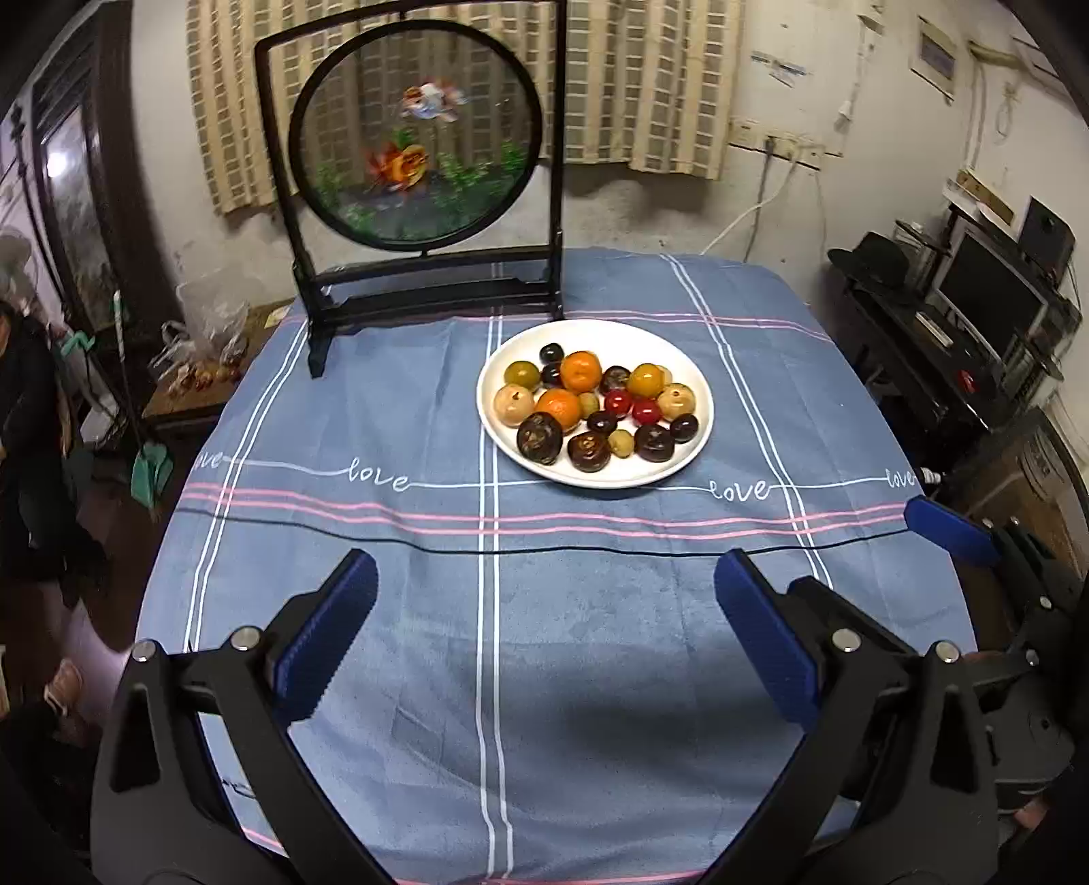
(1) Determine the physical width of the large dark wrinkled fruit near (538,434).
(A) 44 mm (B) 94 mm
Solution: (A) 44 mm
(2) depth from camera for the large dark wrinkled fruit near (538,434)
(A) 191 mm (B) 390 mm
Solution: (B) 390 mm
